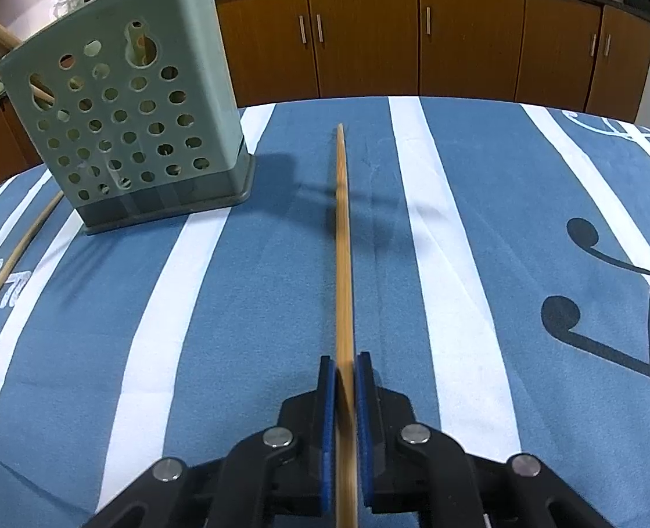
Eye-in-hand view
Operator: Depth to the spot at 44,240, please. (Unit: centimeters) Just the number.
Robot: 22.6
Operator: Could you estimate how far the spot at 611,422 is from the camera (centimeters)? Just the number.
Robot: 9.6
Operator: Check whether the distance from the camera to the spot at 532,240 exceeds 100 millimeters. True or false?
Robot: true
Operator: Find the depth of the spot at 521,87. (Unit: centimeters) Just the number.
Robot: 117.2
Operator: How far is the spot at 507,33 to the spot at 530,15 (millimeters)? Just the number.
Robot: 133
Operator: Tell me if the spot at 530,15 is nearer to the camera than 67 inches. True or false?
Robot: true
